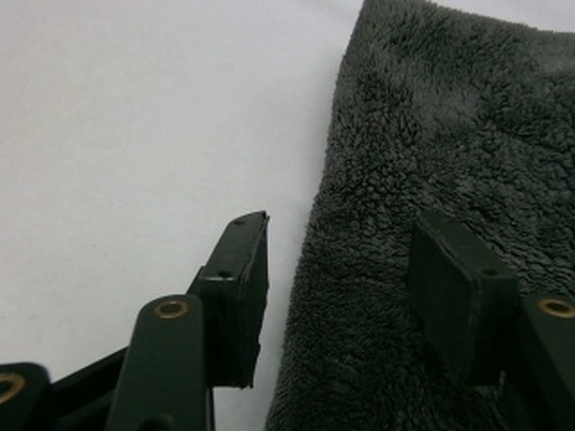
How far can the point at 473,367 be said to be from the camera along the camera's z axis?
6.5cm

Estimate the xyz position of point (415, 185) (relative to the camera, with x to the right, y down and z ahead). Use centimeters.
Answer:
(3.8, -0.9, 11.5)

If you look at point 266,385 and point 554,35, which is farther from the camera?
point 554,35

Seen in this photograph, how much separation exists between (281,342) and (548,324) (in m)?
0.074

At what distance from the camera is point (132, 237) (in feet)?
0.436

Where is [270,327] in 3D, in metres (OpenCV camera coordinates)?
(-0.005, 0.034, 0.118)

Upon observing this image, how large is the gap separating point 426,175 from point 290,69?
0.080 m

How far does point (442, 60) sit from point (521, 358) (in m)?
0.107

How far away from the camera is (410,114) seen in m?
0.126

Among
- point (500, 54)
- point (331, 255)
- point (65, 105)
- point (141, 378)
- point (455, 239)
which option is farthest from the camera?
point (65, 105)

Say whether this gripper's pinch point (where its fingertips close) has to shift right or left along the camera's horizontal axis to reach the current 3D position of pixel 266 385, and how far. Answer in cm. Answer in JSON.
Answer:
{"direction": "left", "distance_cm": 2.0}

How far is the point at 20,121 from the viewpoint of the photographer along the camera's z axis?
0.156m

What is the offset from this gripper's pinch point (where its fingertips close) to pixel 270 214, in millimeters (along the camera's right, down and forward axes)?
(-20, -7, 23)

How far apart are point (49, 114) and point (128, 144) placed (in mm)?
37

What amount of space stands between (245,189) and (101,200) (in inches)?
1.98

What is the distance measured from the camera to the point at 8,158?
14.9 centimetres

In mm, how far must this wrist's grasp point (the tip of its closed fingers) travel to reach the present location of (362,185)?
17

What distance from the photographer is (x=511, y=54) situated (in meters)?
0.133

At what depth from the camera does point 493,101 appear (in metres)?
0.127

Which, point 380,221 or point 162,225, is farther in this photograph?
point 162,225

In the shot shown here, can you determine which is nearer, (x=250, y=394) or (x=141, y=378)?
(x=141, y=378)

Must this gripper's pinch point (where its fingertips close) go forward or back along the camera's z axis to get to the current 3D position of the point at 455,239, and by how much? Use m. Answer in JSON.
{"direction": "back", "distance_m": 0.036}

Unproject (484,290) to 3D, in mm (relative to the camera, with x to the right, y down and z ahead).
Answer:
(33, 12, 63)

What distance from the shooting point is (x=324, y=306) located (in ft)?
0.337

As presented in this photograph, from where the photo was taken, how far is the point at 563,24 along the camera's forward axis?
172 millimetres

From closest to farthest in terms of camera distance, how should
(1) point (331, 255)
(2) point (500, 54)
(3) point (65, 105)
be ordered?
(1) point (331, 255) < (2) point (500, 54) < (3) point (65, 105)

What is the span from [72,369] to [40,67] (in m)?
0.127
